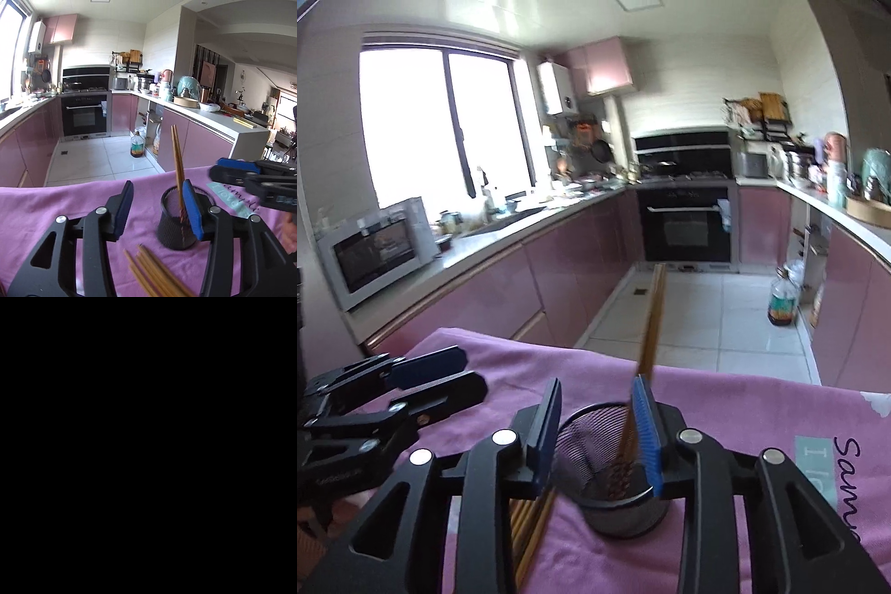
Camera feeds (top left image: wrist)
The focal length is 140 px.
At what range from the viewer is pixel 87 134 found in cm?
218.7

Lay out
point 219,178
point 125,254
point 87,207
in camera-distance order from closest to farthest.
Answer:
point 219,178
point 125,254
point 87,207

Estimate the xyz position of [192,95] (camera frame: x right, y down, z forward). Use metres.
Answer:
(0.513, -0.629, 1.521)

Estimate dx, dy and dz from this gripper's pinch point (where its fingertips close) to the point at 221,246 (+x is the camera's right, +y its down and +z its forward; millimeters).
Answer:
(26, 15, -81)

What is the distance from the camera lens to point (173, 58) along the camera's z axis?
1.521 metres

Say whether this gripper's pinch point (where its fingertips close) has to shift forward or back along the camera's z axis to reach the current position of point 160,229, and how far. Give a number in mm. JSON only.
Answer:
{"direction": "forward", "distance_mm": 71}

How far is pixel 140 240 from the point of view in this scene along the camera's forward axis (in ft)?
0.721

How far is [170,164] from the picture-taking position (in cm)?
133.4

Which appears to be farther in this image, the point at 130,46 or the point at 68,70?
the point at 130,46

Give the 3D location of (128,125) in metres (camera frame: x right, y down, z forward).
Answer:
(-0.362, -0.391, 2.418)

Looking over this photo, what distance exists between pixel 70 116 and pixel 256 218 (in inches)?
92.07

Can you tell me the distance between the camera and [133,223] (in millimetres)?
254

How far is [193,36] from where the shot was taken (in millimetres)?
1397

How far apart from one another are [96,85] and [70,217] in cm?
246.4

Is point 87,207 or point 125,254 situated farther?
point 87,207

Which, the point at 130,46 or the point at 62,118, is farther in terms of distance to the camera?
the point at 130,46

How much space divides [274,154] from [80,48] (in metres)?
5.338

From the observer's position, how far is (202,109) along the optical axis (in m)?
1.045

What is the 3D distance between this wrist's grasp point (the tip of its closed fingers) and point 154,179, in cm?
24.3

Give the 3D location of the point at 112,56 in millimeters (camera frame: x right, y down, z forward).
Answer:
(-710, -1717, 2173)

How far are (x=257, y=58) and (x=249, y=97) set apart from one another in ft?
5.958

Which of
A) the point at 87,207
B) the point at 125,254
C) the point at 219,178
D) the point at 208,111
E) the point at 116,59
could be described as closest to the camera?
the point at 219,178

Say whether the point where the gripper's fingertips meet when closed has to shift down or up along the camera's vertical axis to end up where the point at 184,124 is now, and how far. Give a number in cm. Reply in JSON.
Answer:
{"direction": "up", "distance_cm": 22.0}

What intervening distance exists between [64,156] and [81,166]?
0.406 m

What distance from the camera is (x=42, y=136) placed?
1.214 meters

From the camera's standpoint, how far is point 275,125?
367.8 centimetres

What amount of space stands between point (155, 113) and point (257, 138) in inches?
47.54
